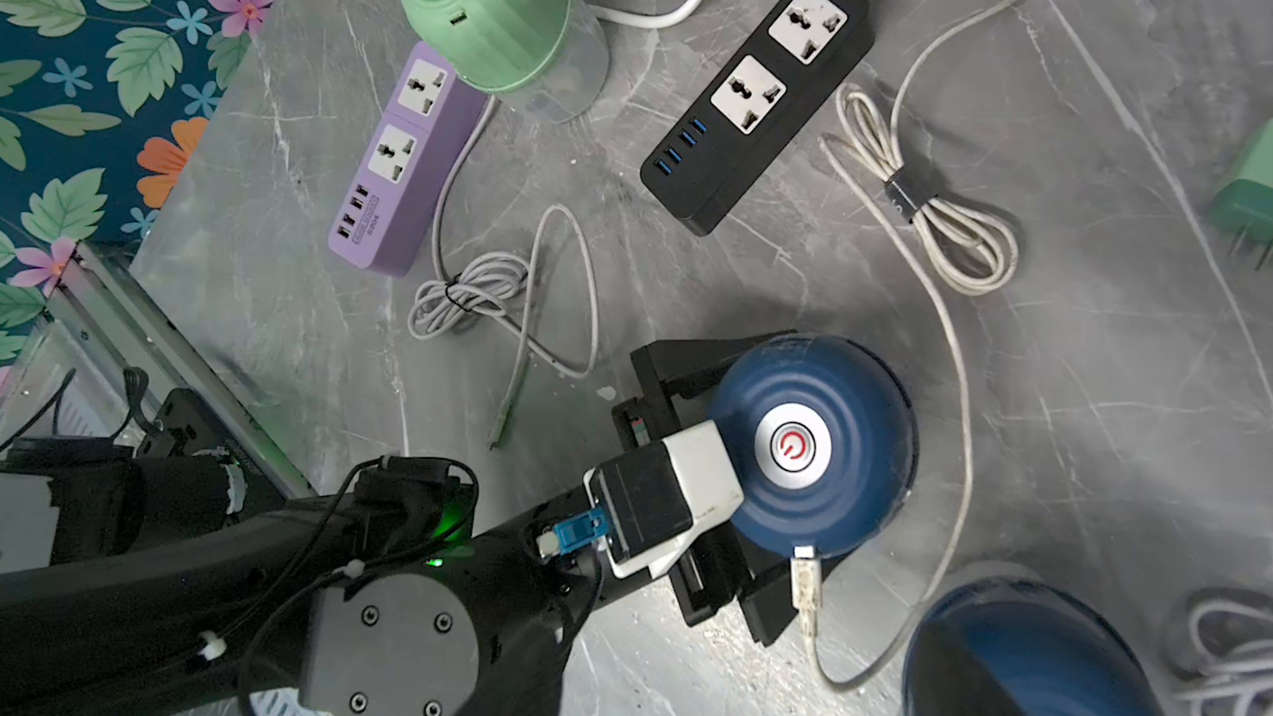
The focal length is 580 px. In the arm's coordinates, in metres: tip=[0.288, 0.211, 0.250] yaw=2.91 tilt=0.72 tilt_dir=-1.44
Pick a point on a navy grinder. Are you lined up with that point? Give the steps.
Navy grinder: pixel (842, 504)
Spot straight below the gripper: (852, 515)
Error right in the picture: about 0.007 m
Error up in the picture: about 0.014 m
Picture right, in the arm's axes = (cos(yaw), sin(yaw)) = (cos(2.91), sin(2.91)) = (-0.973, 0.230)
Picture up, in the arm's axes = (-sin(yaw), cos(yaw)) = (-0.230, -0.973)
Move = error right * picture right + error up * picture up = 0.007 * (-0.973, 0.230) + 0.014 * (-0.230, -0.973) = (-0.010, -0.012) m
Target = tip + move = (0.288, 0.211) + (-0.010, -0.012) = (0.278, 0.199) m
Distance to move = sqrt((-0.010)^2 + (-0.012)^2) = 0.016 m
Lined up (within 0.02 m)? 0.016 < 0.02, so yes
